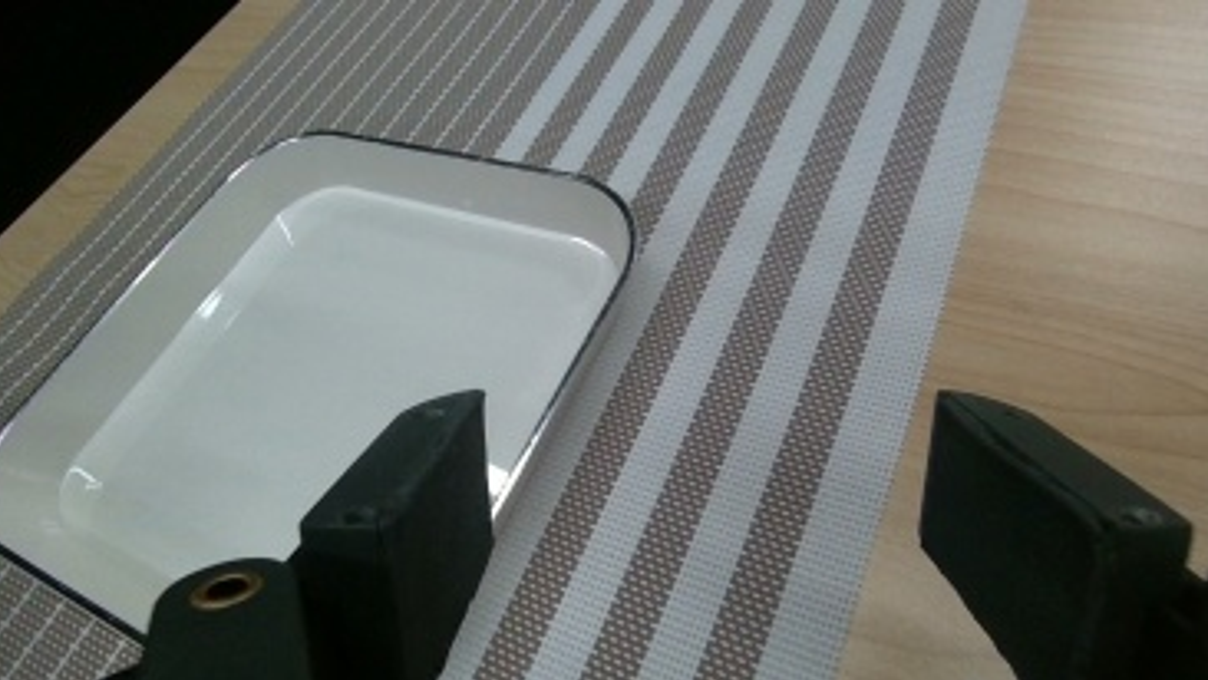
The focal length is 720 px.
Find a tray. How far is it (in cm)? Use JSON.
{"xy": [384, 275], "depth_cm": 22.2}
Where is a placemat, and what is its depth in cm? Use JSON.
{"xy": [780, 123], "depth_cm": 22.2}
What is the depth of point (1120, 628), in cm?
6.9
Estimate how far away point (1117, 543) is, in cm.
6.6
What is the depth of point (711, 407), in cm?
17.7
